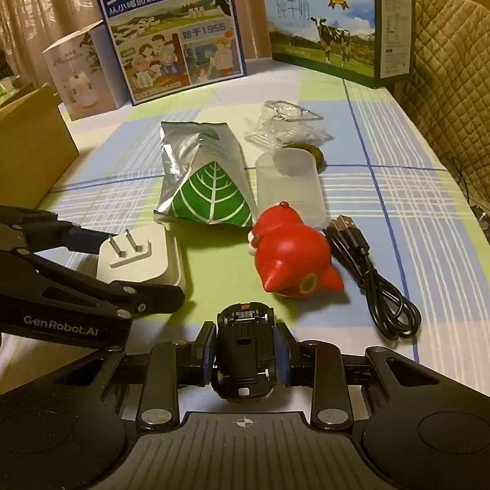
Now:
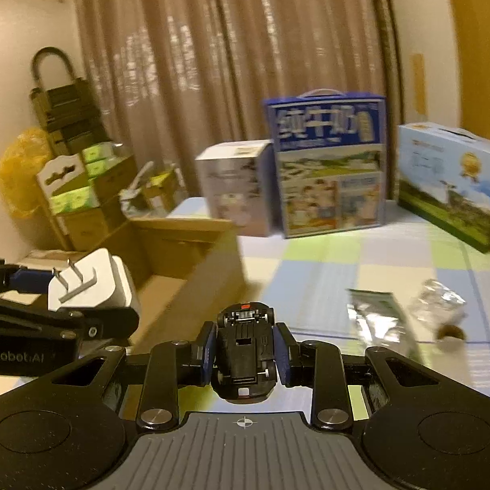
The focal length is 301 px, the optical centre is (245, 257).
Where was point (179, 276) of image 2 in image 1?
hidden
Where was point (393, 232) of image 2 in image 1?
[257, 79]
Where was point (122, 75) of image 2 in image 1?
[20, 12]
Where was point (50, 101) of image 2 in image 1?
out of view
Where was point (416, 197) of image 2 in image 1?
[288, 44]
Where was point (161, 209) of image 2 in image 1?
hidden
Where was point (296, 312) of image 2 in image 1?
[115, 163]
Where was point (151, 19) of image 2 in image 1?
out of view
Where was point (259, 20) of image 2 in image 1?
out of view
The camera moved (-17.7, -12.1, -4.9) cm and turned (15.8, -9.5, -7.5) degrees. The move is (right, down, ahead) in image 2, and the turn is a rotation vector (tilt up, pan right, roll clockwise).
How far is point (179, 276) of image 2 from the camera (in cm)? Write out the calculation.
Same point in image 1: hidden, so can't triangulate
Depth by eye ≈ 56.1 cm
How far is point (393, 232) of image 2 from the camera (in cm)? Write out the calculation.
Same point in image 1: (257, 79)
Lens distortion: too large to triangulate
Depth by eye ≈ 58.6 cm
